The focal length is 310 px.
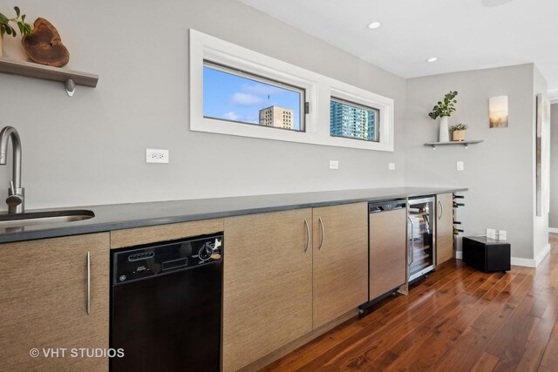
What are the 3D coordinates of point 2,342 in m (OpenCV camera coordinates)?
(-0.84, 0.48, 0.93)

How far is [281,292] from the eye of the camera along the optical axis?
5.67 feet

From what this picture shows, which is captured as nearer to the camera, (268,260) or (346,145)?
(268,260)

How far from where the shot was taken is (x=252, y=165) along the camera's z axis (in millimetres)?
2402

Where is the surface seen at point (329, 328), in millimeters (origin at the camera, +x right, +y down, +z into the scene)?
(355, 1006, 2160)

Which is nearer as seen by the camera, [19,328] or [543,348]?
[19,328]

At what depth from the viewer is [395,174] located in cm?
412

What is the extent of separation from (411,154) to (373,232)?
235 centimetres

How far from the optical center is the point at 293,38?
2.72 meters

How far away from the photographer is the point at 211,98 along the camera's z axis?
2.29 meters

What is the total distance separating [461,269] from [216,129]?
3.21m

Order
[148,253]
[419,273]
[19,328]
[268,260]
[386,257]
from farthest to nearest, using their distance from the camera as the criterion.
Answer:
[419,273]
[386,257]
[268,260]
[148,253]
[19,328]

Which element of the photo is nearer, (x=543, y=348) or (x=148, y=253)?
(x=148, y=253)

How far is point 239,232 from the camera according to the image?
1.53m

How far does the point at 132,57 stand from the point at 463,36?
2.95 meters

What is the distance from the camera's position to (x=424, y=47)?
3215mm

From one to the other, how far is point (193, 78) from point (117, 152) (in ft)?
2.30

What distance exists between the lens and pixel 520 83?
143 inches

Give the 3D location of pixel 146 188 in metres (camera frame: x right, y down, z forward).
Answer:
(-0.81, 0.02, 1.85)

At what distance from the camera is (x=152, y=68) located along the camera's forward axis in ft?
6.11

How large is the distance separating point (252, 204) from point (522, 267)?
3656mm

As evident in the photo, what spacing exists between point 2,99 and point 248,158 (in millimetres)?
1430

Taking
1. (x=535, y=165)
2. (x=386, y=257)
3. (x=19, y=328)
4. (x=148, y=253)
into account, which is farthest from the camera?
(x=535, y=165)
